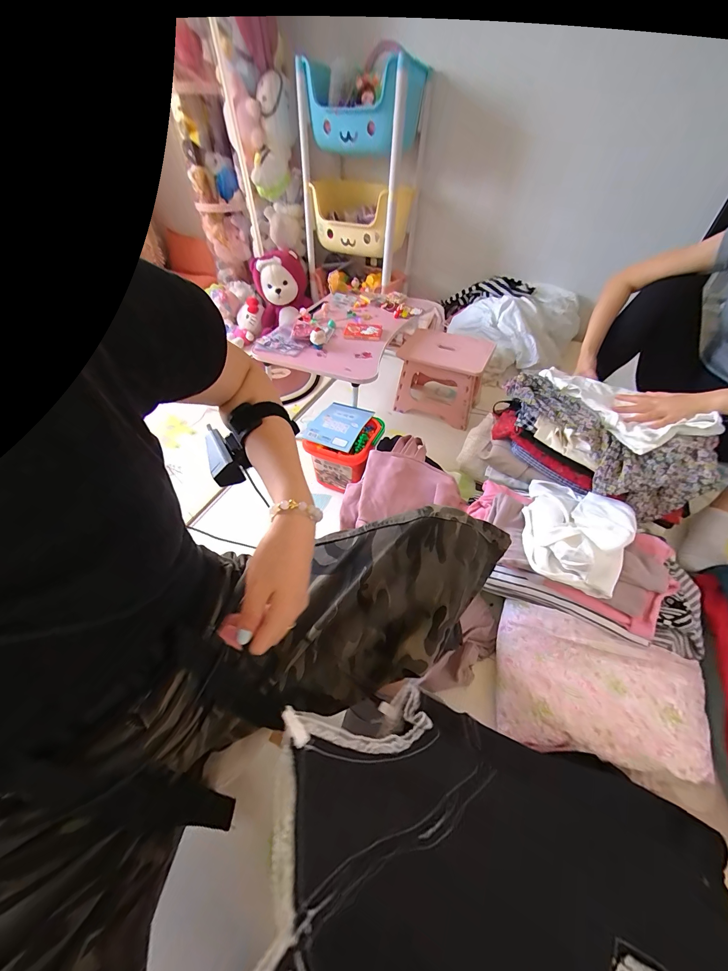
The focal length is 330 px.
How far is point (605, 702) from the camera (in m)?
0.513
